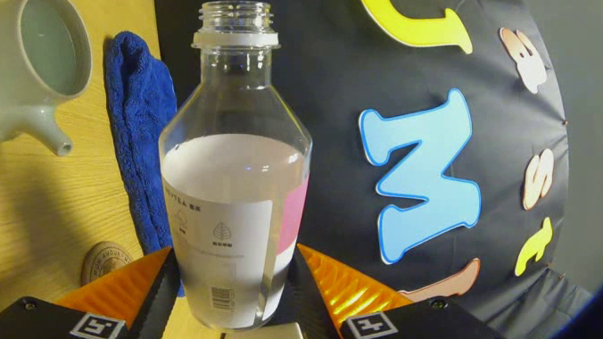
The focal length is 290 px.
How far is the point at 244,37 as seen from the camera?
3.18 inches

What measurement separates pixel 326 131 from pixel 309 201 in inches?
6.30

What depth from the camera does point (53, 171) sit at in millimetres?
156

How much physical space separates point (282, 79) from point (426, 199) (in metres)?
0.45

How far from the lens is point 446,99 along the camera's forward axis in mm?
637

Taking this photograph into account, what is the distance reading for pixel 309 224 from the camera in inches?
22.66

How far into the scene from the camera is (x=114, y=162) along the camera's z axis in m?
0.26

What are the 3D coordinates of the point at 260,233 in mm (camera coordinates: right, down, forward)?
(-13, 25, 95)

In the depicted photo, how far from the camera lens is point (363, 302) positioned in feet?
0.30

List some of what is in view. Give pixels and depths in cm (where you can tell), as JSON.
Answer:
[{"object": "teapot", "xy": [3, 62], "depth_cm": 5.9}, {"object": "uncapped water bottle", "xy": [235, 192]}, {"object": "blue towel", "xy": [139, 129], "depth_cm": 29.0}, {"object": "coaster", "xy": [103, 261], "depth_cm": 18.4}]

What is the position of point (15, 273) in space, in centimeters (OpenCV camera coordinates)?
(-15.5, 8.2, 9.4)

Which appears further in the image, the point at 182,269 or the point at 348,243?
the point at 348,243

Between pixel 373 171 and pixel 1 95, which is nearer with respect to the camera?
pixel 1 95

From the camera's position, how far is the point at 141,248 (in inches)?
10.45

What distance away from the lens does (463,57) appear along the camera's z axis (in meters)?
0.65

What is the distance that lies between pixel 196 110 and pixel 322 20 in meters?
0.59

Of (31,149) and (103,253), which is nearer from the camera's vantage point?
(31,149)

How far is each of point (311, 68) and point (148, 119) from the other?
36.9cm
